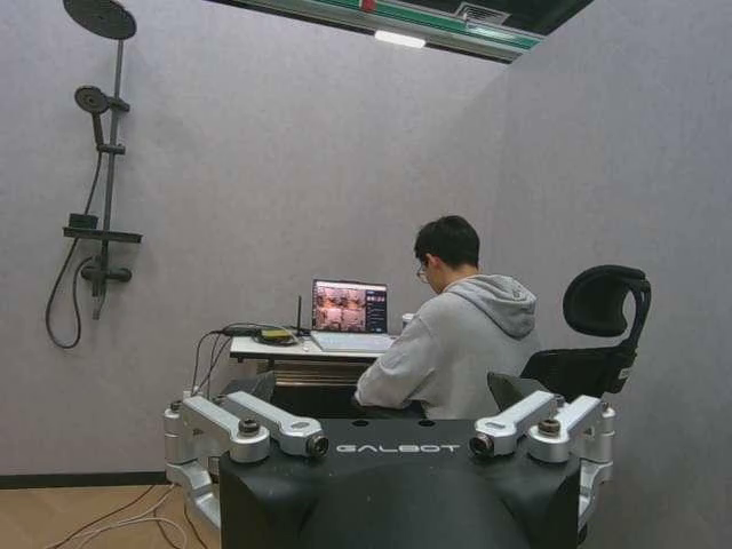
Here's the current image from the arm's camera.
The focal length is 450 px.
Operator: dist the point at (486, 337) to the point at (351, 41), in m? Answer in a sentence.
Robot: The straight-line distance between the point at (486, 337) and the point at (351, 41) is 1.64 metres.
Operator: When you look at this picture and think about how far things are from the camera, which would you say is nearer, the point at (486, 337) or the point at (383, 337)? Answer in a sentence.
Robot: Of the two, the point at (486, 337) and the point at (383, 337), the one nearest the camera is the point at (486, 337).
Operator: Is the point at (119, 499) in front of the point at (460, 129), as seen from the camera? Yes or no?
Robot: yes
Operator: Depth of the point at (483, 388) from the viewer, in m? Answer in a sentence.
Robot: In camera coordinates, the point at (483, 388) has a depth of 1.08 metres.
Operator: Distance of the point at (44, 424) from the lens, in m? Answer in a sentence.
Robot: From the lens, the point at (44, 424) is about 1.89 metres away.
Operator: What's the distance from my viewpoint to the point at (351, 41), in m? Answer in a sentence.
Robot: The camera's distance to the point at (351, 41) comes out to 2.09 metres.
